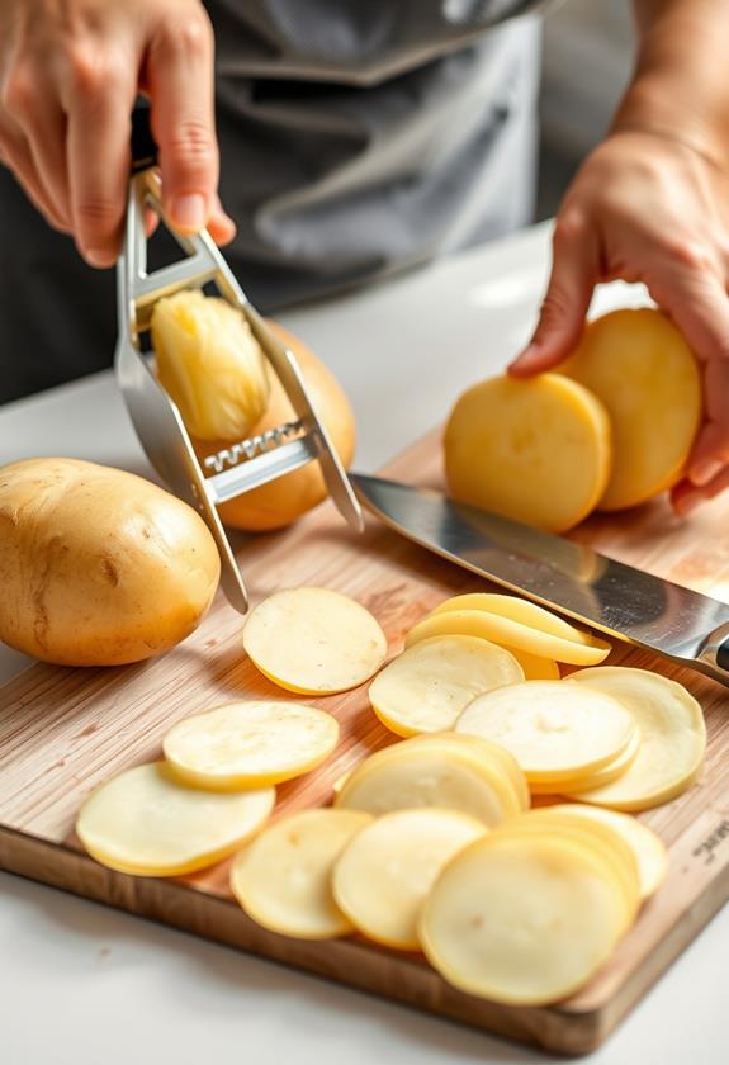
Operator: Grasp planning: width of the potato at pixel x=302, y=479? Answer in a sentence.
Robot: A grasp on the potato at pixel x=302, y=479 requires a jaw opening of about 6.5 cm.
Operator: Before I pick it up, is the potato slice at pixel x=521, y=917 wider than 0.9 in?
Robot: Yep.
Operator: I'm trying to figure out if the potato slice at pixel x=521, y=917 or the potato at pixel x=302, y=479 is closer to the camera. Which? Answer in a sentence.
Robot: In this photo, of the potato slice at pixel x=521, y=917 and the potato at pixel x=302, y=479, the one closer to the camera is the potato slice.
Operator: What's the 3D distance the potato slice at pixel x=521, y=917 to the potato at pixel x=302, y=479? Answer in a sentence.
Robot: The actual distance between the potato slice at pixel x=521, y=917 and the potato at pixel x=302, y=479 is close to 24.3 cm.
